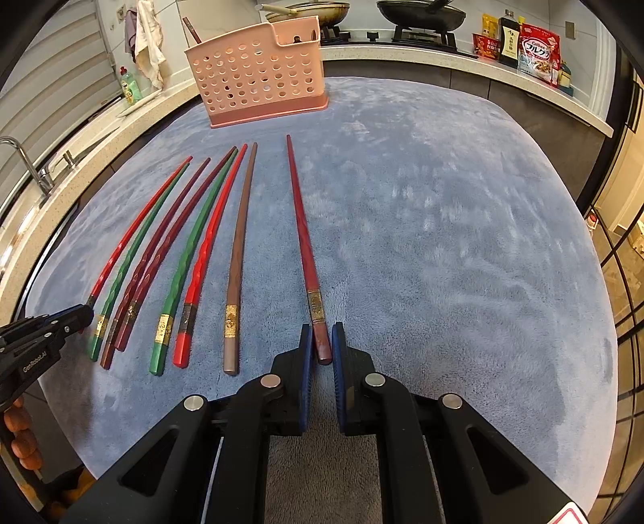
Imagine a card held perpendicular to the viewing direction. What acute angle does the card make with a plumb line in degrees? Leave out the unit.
54
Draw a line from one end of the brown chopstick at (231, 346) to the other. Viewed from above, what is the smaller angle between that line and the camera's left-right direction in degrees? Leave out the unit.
87
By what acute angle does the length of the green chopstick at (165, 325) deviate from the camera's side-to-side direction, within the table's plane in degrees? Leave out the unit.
78
